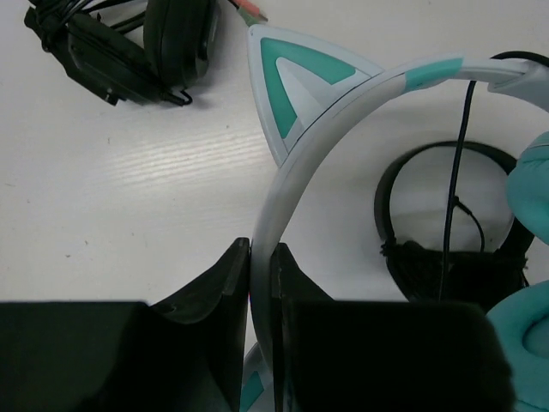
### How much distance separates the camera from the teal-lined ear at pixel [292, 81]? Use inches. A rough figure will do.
5 in from the camera.

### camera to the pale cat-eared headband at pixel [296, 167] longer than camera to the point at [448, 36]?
Nope

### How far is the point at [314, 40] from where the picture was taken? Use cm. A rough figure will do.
About 13 cm from the camera.

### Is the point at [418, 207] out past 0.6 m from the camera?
Nope

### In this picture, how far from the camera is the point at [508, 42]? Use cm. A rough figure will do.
Around 31 cm.

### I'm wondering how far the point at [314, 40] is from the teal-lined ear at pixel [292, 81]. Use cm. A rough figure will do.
They're about 2 cm apart.

